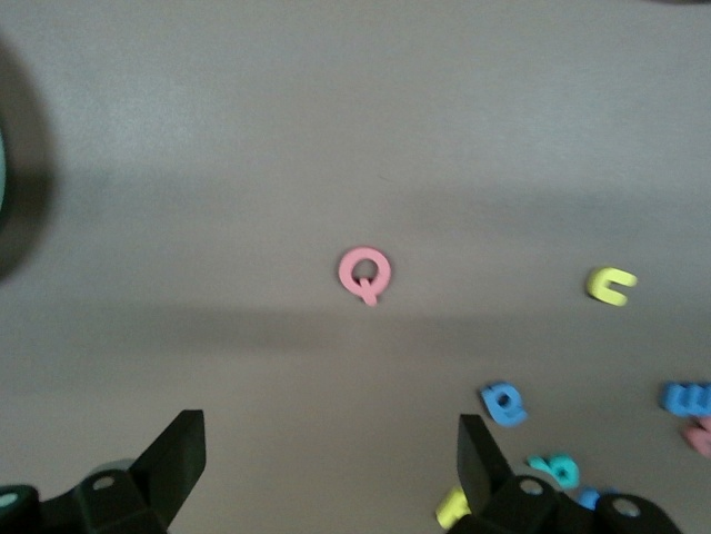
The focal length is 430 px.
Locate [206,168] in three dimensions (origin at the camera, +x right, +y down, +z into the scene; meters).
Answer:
(-0.094, -0.064, 0.265)

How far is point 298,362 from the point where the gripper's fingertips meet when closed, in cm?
13.8

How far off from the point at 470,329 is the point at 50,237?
281 millimetres

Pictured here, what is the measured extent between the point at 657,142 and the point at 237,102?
262 mm

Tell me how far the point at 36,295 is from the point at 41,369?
54 mm

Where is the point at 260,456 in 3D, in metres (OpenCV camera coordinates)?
(-0.073, 0.136, 0.316)

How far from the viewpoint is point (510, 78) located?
25.7 cm

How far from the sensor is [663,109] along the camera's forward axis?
264 mm

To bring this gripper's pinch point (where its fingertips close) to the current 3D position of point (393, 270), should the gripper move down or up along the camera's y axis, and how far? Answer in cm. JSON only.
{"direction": "up", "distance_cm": 6.3}

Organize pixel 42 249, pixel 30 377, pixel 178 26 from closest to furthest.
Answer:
1. pixel 178 26
2. pixel 42 249
3. pixel 30 377

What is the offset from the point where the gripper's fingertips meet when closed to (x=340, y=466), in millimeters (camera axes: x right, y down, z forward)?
(-3, 83, 156)

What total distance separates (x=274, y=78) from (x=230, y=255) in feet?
0.367

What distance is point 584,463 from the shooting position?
0.327 metres

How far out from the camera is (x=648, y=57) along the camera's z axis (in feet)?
0.841

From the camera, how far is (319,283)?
28.5cm

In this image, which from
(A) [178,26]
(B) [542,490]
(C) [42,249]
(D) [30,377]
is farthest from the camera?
(D) [30,377]

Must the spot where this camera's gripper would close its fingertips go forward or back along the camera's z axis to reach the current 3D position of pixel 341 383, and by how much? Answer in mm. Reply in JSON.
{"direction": "forward", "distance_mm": 139}

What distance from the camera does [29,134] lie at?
0.841 feet

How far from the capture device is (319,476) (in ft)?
1.056

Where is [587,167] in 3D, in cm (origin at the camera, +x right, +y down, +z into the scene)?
(14.5, -6.6, 27.1)

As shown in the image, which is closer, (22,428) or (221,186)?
(221,186)

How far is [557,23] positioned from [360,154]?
137mm

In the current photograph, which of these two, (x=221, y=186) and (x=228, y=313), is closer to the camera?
(x=221, y=186)

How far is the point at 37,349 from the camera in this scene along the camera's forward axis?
0.953 ft

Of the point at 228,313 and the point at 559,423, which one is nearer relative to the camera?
the point at 228,313

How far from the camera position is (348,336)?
0.295 m

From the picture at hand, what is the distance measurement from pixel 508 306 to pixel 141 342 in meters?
0.251
